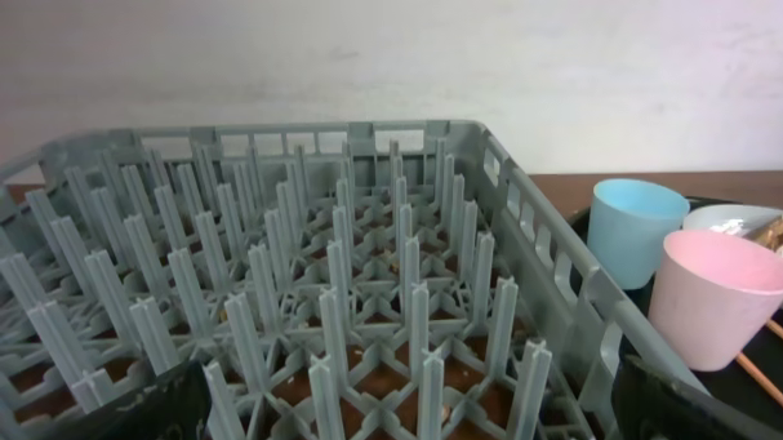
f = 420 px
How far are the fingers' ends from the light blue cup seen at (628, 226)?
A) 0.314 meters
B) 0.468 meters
A
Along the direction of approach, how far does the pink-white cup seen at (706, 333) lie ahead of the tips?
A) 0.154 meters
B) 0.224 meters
A
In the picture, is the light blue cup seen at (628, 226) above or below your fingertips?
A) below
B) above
B
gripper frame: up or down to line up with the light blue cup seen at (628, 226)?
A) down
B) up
A
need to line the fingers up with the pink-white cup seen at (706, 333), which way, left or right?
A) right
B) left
A
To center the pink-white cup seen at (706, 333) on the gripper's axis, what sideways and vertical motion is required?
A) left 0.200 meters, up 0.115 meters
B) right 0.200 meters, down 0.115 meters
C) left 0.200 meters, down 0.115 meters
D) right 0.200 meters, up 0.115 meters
B
